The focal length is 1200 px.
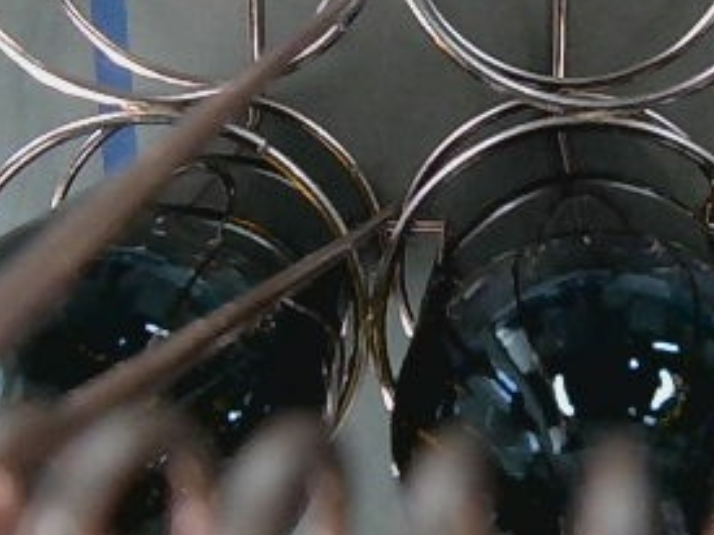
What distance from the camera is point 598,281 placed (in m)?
0.184

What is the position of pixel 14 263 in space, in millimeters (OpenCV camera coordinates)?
(-56, -1, 204)

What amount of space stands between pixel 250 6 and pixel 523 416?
0.663 feet

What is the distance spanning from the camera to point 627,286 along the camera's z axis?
18.2 centimetres

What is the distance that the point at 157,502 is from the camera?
185 millimetres

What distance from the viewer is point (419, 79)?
34.5cm

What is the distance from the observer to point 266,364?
0.201 metres

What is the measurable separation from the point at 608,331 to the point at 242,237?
7.4 centimetres

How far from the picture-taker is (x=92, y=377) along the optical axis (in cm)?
18.5

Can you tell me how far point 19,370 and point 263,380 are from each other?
0.037 metres

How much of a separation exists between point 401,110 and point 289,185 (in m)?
0.095

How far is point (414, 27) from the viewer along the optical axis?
34.2cm

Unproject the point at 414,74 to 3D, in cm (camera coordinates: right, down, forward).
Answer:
(1.6, -5.6, 34.5)

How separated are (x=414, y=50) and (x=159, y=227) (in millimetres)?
152

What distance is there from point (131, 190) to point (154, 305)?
1.50 inches

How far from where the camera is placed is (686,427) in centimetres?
16.8

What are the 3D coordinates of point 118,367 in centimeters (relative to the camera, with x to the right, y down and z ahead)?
(-3.5, 1.5, 18.6)

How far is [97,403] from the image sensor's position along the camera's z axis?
0.180 m
